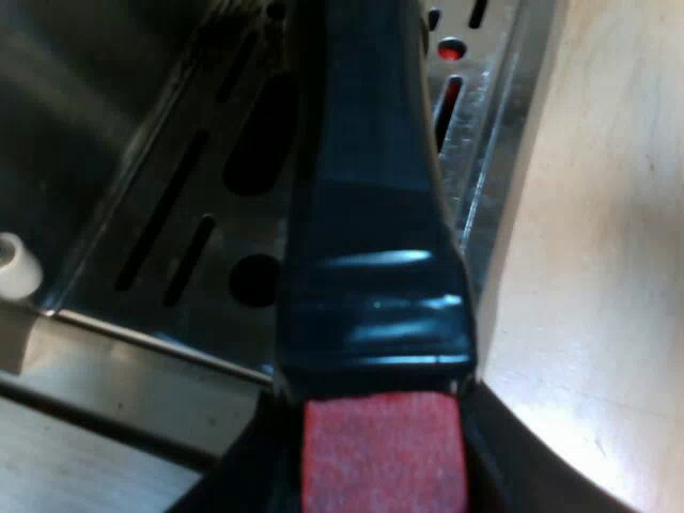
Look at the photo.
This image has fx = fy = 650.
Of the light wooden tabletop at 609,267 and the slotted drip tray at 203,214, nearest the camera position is the slotted drip tray.
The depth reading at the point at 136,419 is 7.4 inches.
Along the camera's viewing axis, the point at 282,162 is 8.9 inches out.
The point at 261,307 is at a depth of 7.9 inches.
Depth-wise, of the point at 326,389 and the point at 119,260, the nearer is the point at 326,389.
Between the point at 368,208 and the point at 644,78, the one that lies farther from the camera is the point at 644,78.
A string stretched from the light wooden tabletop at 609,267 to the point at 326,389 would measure 8.5 inches.
